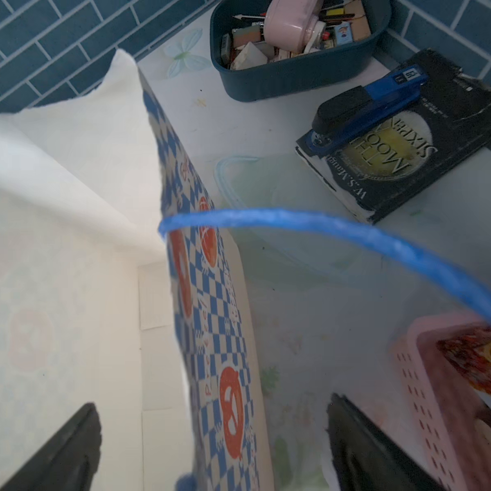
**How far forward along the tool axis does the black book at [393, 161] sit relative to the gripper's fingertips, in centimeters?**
~30.8 centimeters.

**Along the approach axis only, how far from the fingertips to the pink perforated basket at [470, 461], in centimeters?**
~9.6 centimeters.

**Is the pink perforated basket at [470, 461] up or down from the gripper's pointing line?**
Down.

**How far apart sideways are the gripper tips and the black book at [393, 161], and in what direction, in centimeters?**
Right 23.7 centimeters.

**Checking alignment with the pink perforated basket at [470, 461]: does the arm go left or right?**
Right.

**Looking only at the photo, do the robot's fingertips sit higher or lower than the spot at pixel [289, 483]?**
Higher.

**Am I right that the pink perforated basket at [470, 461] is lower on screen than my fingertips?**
Yes.

